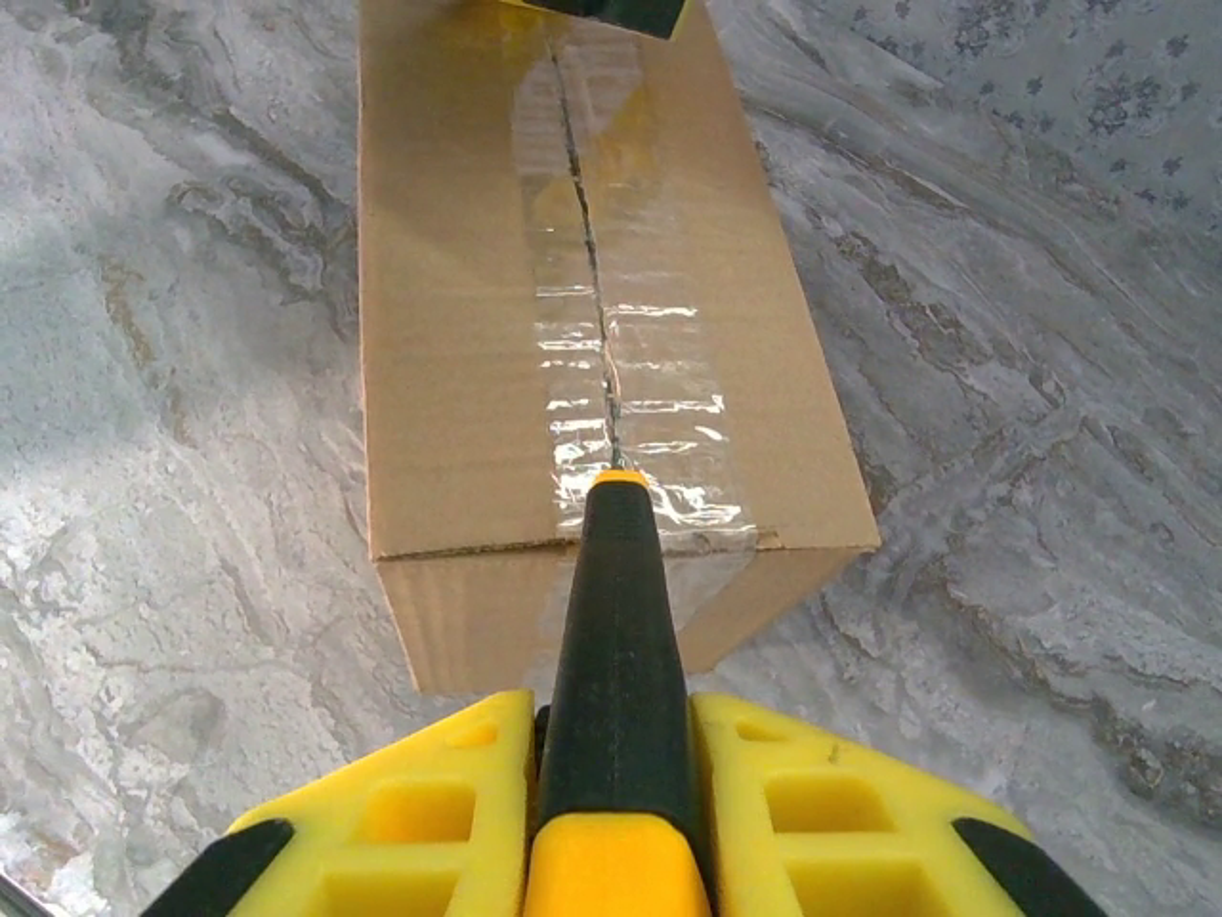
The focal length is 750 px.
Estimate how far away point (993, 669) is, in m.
0.377
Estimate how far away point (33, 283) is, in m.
0.373
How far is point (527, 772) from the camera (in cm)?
7.8
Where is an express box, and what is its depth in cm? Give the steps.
Location: (468, 289)
Endpoints: (361, 348), (812, 324)
Apparent size = sqrt((812 - 361)^2 + (348 - 324)^2) = 452 px
Physical size: about 12.6 cm
Depth = focal length * physical size / apparent size = 750 * 12.6 / 452 = 20.9 cm
